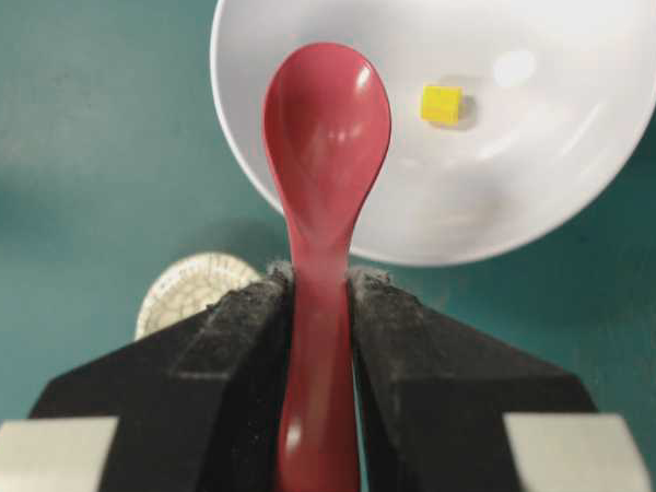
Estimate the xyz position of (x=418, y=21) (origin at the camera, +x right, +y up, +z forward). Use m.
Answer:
(0.037, 0.092, 0.293)

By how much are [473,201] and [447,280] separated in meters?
0.04

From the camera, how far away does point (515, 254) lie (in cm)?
28.8

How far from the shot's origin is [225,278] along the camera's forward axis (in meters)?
0.28

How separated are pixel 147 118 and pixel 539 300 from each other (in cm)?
19.0

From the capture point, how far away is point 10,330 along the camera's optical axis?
32.8 centimetres

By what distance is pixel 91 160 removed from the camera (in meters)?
0.33

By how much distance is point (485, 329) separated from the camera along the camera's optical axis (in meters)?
0.29

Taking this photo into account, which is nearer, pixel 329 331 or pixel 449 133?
pixel 329 331

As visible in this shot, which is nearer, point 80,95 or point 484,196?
point 484,196

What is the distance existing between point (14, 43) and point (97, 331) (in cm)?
14.7

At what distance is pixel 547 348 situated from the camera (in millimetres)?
281

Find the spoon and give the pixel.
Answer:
(324, 167)

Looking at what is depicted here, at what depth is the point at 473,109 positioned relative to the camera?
283 mm

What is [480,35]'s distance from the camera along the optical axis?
0.29 m

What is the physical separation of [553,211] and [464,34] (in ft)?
0.32

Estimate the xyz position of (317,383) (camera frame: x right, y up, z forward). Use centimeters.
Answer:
(-0.2, -2.9, 14.9)

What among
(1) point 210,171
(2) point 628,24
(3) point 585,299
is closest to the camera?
(2) point 628,24
